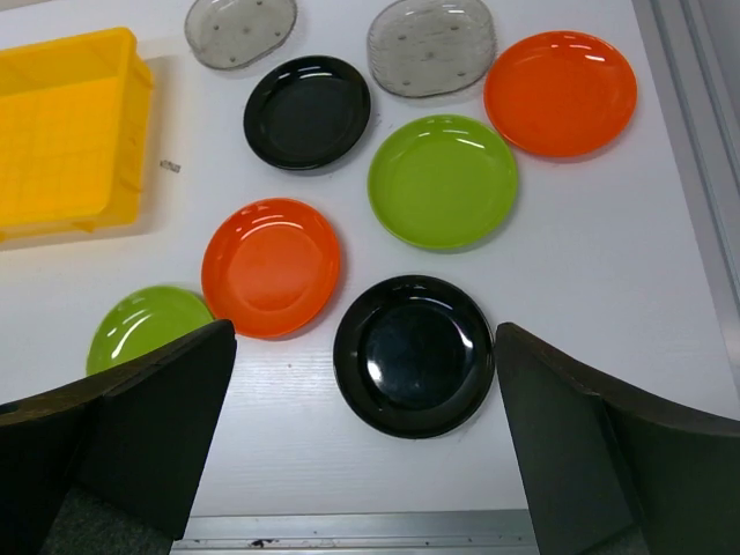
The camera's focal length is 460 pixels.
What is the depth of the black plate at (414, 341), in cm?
42.8
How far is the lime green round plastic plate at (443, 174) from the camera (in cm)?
46.9
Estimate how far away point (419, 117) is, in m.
0.506
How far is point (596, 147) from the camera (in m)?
0.454
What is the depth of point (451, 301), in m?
0.434
